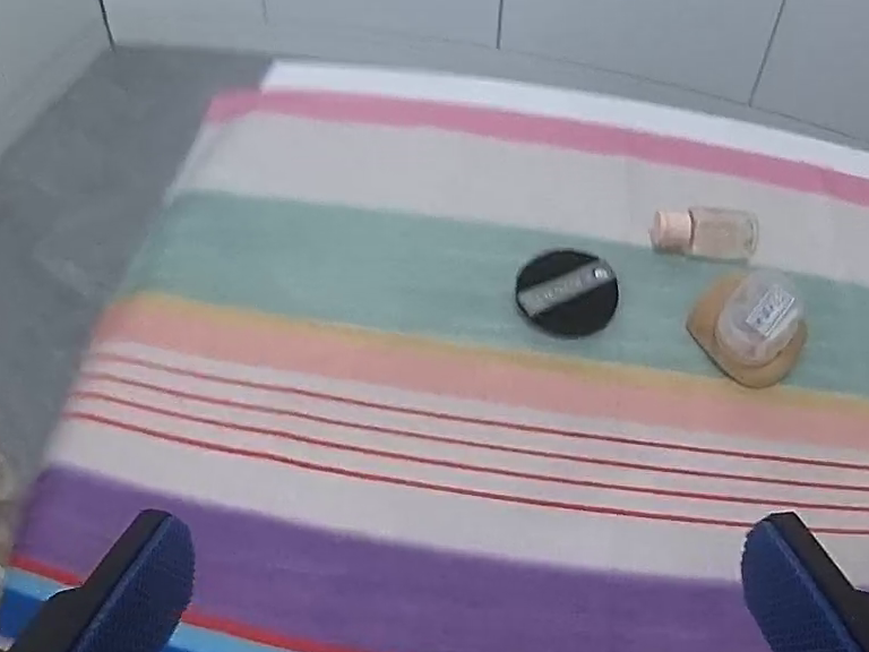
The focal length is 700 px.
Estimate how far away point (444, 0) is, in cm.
113.9
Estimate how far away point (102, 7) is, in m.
1.28
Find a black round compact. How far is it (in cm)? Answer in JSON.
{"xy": [562, 288], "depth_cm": 35.5}
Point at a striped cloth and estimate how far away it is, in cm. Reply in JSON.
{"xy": [469, 532], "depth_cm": 28.9}
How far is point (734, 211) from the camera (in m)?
0.42
